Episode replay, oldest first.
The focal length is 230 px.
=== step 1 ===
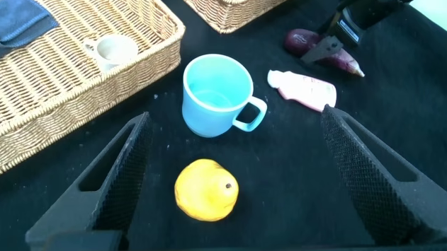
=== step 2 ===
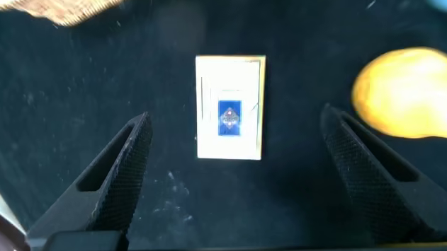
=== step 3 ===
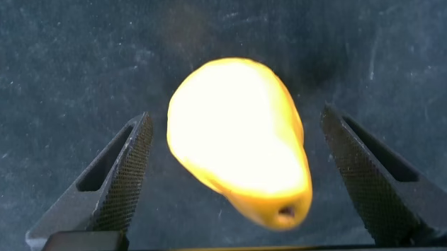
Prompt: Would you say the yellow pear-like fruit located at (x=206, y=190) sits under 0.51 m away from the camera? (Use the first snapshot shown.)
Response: Yes.

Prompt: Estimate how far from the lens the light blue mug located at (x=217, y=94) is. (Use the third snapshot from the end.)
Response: ~0.333 m.

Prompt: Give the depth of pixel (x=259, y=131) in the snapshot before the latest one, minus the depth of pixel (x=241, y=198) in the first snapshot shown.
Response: -0.086 m.

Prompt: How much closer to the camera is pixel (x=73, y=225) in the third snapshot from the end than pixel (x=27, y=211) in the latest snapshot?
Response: 0.098 m.

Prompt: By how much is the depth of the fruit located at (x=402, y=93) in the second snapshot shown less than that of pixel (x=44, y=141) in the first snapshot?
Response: 0.100 m.

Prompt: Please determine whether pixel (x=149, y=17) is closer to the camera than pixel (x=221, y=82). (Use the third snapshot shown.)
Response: No.

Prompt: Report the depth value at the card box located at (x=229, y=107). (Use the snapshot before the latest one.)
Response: ~0.210 m.

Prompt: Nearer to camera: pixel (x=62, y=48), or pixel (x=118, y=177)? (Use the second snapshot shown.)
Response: Pixel (x=118, y=177).

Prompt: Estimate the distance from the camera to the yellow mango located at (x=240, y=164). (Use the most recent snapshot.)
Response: ~0.079 m.

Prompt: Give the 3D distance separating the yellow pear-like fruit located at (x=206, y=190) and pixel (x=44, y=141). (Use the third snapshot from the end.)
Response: ~0.204 m.

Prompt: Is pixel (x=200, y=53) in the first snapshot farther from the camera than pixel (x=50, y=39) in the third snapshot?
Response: Yes.

